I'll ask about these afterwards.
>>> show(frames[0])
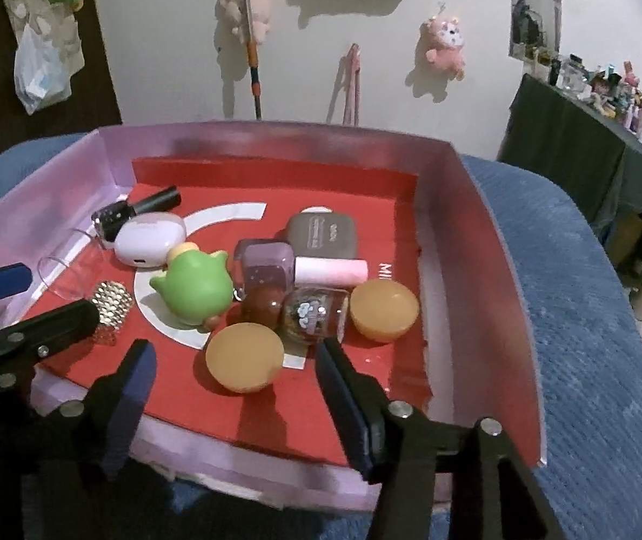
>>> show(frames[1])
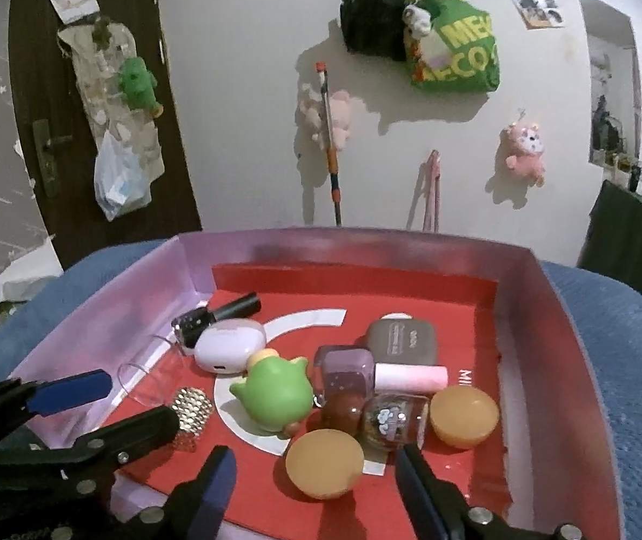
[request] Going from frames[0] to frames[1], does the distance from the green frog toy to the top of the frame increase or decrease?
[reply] increase
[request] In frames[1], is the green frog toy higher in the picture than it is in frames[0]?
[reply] no
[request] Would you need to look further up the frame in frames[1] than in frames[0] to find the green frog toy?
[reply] no
